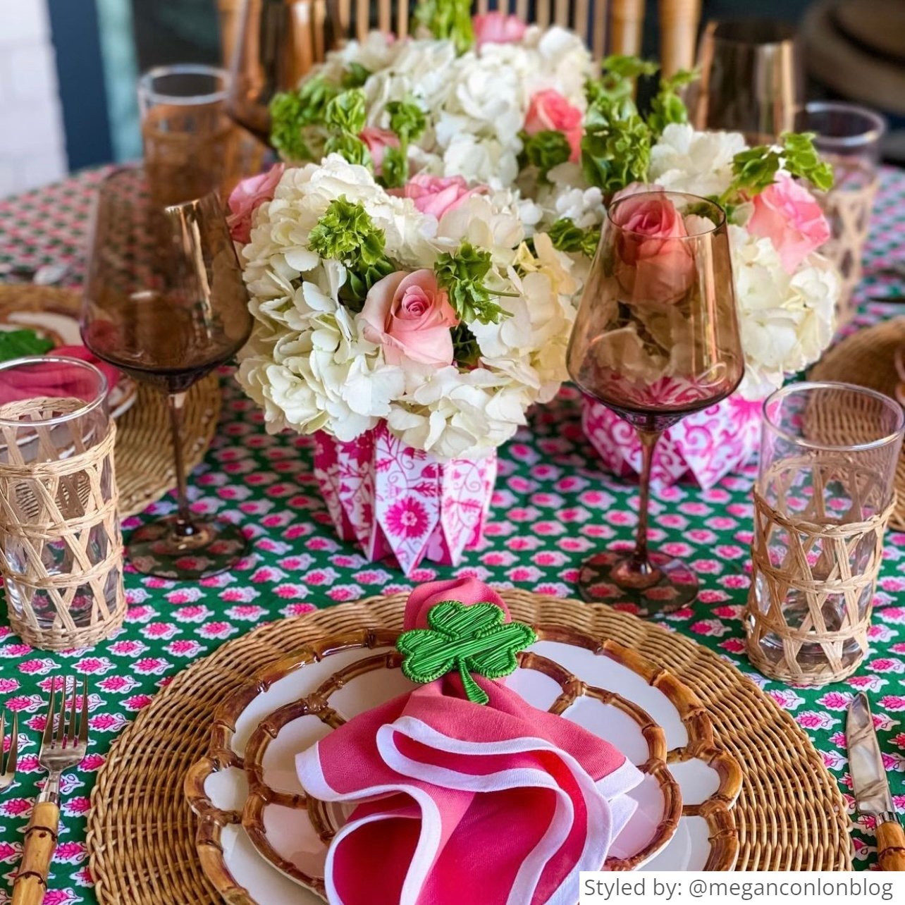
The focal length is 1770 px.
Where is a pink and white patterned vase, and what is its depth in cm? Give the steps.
Position in the image: (403, 497)
Endpoints: (314, 470), (483, 522)
Size in pixels = sqrt((483 - 314)**2 + (522 - 470)**2) = 177 px
Physical size ~ 9.7 cm
Distance = focal length * physical size / size in pixels = 1770 * 9.7 / 177 = 97.0 cm
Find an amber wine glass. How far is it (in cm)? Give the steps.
Position in the image: (654, 356)
Endpoints: (636, 606), (669, 194)
Size in pixels = sqrt((669 - 636)**2 + (606 - 194)**2) = 413 px
Physical size ~ 20.8 cm
Distance = focal length * physical size / size in pixels = 1770 * 20.8 / 413 = 89.1 cm
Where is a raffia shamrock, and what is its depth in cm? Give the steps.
Position in the image: (464, 645)
Endpoints: (400, 653), (536, 636)
Size in pixels = sqrt((536 - 400)**2 + (653 - 636)**2) = 137 px
Physical size ~ 6.4 cm
Distance = focal length * physical size / size in pixels = 1770 * 6.4 / 137 = 82.7 cm
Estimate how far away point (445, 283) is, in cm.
88.3
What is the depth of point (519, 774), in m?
0.757
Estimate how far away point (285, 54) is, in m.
1.256
